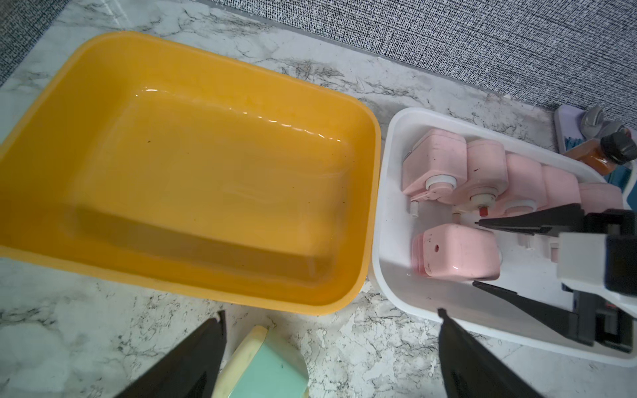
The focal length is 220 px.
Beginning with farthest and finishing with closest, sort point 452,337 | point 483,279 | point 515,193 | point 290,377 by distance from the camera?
point 515,193 → point 483,279 → point 290,377 → point 452,337

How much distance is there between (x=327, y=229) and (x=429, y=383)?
211 millimetres

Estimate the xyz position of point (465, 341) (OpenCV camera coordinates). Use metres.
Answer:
(0.048, 0.045, 0.077)

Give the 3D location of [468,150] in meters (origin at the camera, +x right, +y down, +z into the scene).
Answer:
(0.184, -0.063, 0.288)

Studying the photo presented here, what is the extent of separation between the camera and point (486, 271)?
23.7cm

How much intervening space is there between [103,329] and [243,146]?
241 millimetres

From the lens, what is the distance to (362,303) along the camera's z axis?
0.28 m

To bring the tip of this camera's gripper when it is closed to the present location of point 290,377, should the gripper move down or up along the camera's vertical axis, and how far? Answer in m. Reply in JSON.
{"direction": "down", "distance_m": 0.081}

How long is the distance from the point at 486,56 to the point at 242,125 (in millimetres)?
475

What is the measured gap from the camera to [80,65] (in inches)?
9.55

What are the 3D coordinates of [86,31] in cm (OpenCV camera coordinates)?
(-35.1, -23.6, 32.7)

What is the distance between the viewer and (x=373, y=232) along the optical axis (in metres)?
0.24

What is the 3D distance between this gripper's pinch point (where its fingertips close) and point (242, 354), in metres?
0.12

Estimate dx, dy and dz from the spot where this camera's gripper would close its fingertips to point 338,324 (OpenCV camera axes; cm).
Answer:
(1.5, 8.7, 17.2)

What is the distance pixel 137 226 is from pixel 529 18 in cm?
66.1

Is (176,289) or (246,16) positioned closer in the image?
(176,289)

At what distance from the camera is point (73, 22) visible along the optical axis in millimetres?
326

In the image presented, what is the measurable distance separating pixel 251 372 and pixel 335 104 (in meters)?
0.28

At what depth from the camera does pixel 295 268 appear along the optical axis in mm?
275

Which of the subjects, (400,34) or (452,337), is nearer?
(452,337)

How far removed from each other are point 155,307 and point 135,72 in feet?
0.92

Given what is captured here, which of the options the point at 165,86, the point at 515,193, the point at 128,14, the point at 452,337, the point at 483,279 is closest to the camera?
the point at 452,337

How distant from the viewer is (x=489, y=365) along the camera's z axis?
0.218ft

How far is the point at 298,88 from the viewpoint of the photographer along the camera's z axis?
0.935 ft

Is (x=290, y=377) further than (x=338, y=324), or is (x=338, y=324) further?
(x=338, y=324)

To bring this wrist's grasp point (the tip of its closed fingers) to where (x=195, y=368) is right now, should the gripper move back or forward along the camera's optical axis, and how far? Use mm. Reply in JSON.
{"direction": "back", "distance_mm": 18}

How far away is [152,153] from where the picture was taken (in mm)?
284
